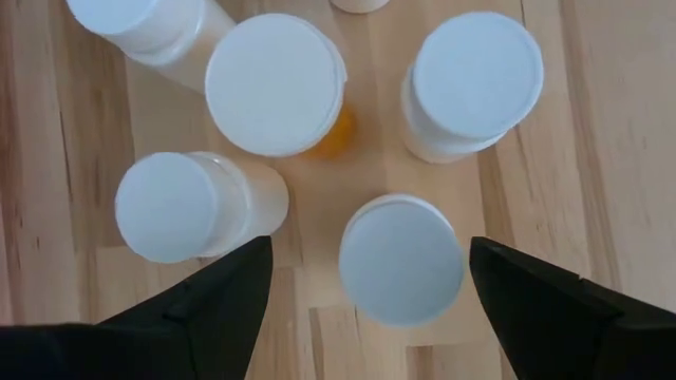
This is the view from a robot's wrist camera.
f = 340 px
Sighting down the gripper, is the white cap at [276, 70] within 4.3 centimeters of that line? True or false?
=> false
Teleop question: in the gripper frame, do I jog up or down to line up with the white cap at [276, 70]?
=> up
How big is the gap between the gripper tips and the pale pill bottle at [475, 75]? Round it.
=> 0.06 meters
